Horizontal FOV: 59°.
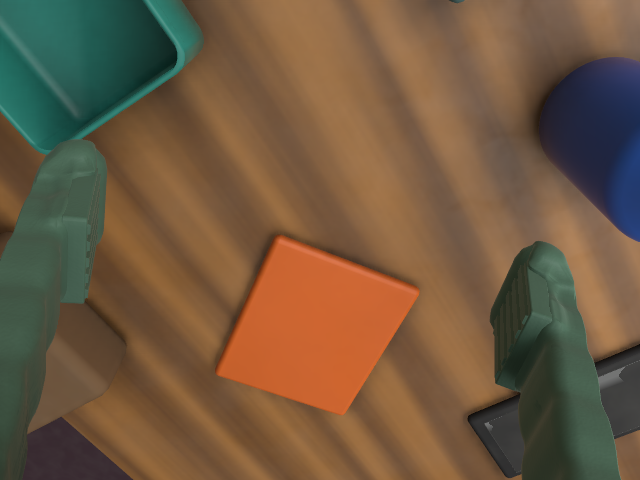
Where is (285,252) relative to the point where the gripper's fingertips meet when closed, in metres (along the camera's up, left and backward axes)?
(-0.009, 0.018, -0.165)

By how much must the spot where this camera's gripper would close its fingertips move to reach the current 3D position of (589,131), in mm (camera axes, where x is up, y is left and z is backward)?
(48, -123, -74)

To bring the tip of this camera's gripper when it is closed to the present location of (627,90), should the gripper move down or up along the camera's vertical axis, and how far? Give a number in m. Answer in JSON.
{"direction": "up", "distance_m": 0.064}

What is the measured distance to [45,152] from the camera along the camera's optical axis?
0.268 m

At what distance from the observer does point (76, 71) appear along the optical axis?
29.6cm

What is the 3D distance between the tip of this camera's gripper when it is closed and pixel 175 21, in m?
0.138

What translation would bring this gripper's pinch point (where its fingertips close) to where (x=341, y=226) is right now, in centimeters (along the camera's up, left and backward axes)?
(0.7, -1.6, -16.5)

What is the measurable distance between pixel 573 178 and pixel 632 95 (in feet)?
0.153

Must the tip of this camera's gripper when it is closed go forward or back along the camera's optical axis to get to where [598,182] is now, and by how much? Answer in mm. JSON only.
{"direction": "forward", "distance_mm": 63}

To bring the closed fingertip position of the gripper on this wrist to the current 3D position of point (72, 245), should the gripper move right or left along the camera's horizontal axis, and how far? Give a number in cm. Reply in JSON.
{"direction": "left", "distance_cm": 5.6}

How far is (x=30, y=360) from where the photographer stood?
98 mm

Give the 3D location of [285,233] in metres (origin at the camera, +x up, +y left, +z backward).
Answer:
(0.004, 0.021, -0.344)

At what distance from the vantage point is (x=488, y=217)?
13.31 inches

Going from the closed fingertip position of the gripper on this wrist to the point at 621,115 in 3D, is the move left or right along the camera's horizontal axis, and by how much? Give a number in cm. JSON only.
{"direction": "right", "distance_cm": 12.9}

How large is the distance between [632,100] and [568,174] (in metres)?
0.050

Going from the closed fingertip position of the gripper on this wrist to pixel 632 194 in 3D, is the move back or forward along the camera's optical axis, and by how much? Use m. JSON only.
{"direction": "forward", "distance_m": 0.049}

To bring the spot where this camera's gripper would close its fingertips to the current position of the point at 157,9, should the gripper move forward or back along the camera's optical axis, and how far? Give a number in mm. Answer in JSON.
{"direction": "forward", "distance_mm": 62}

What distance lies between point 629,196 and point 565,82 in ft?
0.295

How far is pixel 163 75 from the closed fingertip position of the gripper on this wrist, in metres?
0.123

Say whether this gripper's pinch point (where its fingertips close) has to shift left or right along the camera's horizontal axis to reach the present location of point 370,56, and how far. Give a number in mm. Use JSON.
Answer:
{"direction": "right", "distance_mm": 29}
